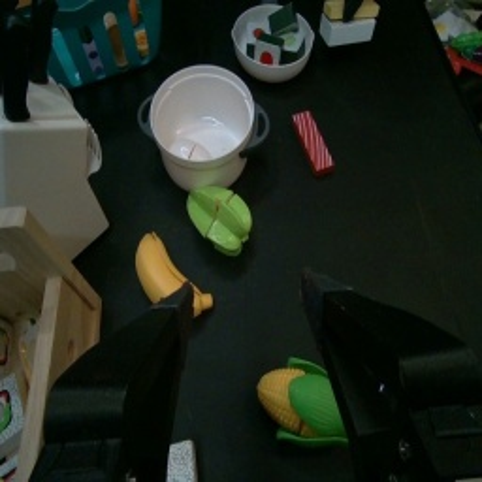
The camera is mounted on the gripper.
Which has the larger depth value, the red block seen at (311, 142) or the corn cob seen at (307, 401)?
red block
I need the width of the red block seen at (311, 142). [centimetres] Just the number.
2.8
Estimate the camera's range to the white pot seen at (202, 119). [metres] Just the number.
0.400
